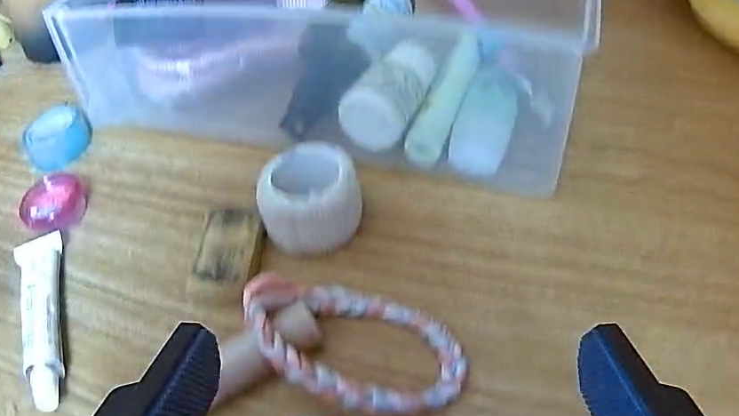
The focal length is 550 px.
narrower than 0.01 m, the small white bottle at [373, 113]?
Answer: nope
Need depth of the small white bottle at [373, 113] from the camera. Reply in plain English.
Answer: The small white bottle at [373, 113] has a depth from the camera of 0.22 m.
